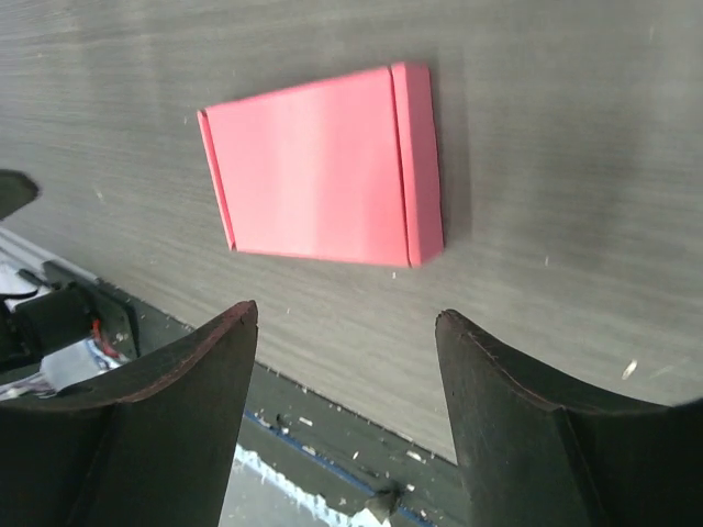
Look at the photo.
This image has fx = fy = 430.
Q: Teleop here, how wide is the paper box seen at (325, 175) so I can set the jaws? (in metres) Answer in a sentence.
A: From the image, the width of the paper box seen at (325, 175) is estimated at 0.081 metres.
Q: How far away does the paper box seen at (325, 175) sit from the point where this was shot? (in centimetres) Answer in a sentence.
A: In this image, the depth of the paper box seen at (325, 175) is roughly 19.5 centimetres.
